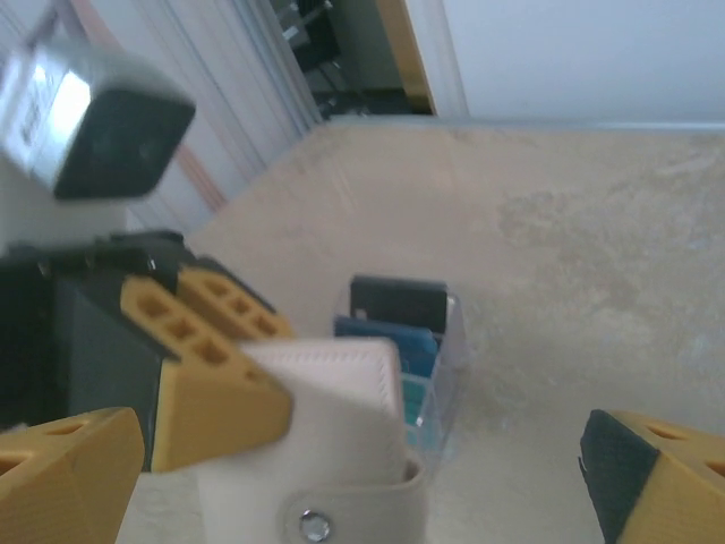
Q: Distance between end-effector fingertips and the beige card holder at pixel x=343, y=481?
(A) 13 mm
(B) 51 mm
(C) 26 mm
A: B
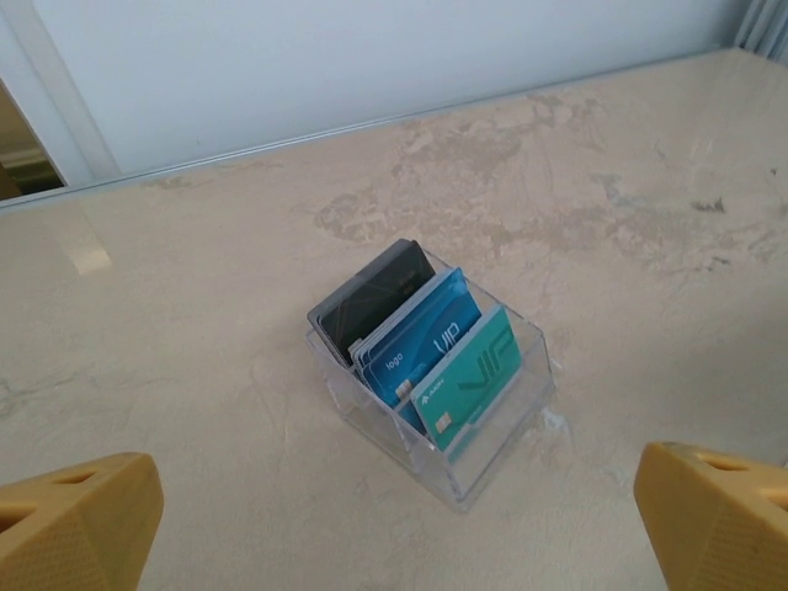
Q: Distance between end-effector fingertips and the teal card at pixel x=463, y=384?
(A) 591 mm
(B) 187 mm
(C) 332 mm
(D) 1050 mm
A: B
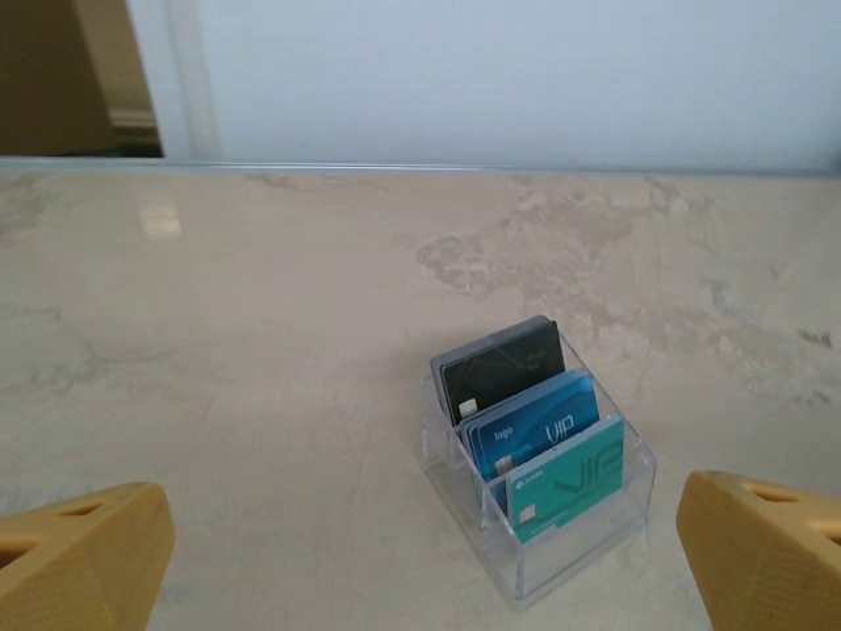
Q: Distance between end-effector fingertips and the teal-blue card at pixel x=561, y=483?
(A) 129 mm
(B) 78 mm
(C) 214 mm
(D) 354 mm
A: C
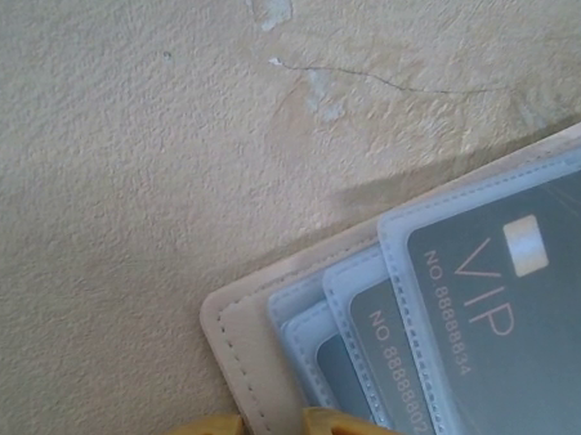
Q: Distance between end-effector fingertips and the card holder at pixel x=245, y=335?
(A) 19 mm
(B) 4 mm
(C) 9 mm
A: A
